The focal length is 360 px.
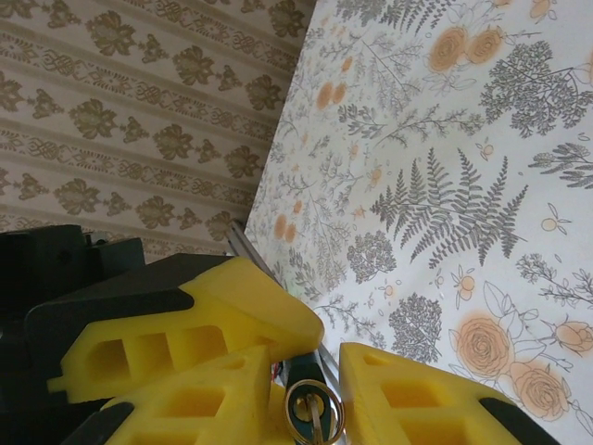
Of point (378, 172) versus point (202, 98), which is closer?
point (378, 172)

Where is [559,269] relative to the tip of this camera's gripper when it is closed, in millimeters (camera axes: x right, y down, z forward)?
(152, -8, 117)

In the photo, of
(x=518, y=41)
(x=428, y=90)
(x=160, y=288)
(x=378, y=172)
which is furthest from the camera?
(x=378, y=172)

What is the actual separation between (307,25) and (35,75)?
47.3cm

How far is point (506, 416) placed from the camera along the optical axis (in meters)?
0.058

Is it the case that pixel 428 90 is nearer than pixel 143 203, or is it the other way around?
pixel 428 90

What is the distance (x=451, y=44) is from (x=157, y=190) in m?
0.559

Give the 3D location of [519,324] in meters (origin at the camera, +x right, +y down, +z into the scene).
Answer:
(0.138, 0.064, 0.225)

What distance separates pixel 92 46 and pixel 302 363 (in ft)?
2.197

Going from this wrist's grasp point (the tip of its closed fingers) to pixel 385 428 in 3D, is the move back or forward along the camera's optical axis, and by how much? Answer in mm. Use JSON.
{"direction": "back", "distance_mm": 38}

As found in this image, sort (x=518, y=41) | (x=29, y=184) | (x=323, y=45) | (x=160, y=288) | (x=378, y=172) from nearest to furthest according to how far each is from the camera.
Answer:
1. (x=160, y=288)
2. (x=518, y=41)
3. (x=378, y=172)
4. (x=323, y=45)
5. (x=29, y=184)

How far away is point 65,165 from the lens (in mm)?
617

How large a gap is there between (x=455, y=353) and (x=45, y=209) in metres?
0.678

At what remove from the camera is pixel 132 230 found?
69.5 centimetres

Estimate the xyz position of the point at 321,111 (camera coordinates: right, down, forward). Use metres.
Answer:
(0.031, -0.157, 0.514)

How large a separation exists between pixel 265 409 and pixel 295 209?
442 millimetres

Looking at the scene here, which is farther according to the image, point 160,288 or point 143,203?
point 143,203

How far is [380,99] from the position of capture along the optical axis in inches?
15.62

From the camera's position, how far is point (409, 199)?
330 mm

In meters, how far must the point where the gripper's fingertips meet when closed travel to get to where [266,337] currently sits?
0.011

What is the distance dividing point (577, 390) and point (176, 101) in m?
0.665

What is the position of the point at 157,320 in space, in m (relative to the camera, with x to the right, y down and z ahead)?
(-0.034, 0.024, 0.088)

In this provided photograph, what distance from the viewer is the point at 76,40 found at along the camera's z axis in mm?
566

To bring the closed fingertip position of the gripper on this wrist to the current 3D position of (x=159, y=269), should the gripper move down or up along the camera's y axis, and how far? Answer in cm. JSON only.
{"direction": "up", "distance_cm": 2.2}

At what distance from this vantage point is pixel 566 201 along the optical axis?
0.703 feet

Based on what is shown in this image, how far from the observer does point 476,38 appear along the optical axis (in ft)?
0.971

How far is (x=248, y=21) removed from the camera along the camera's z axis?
2.137 ft
